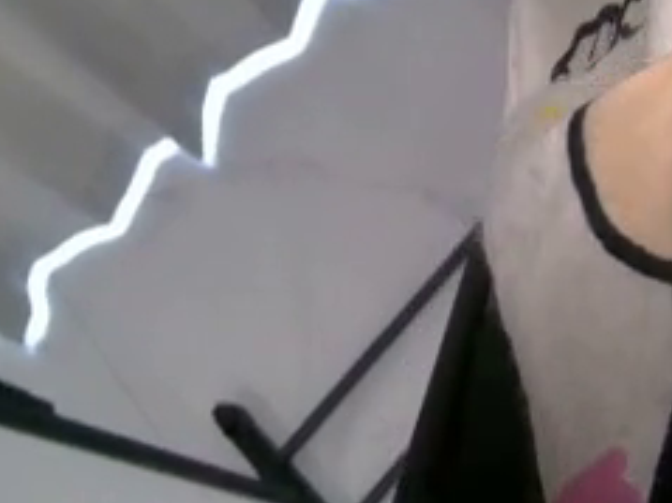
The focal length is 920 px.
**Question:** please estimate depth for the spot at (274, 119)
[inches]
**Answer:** It's about 57.8 inches away.

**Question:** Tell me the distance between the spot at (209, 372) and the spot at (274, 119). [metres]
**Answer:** Roughly 0.411 metres in a straight line.

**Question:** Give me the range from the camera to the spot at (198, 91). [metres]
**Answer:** It's roughly 1.491 metres from the lens.

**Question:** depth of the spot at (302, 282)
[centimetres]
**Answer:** Its depth is about 132.7 centimetres.

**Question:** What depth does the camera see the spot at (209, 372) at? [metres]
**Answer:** 1.337 metres or so.

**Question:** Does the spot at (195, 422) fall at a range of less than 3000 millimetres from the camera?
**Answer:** yes

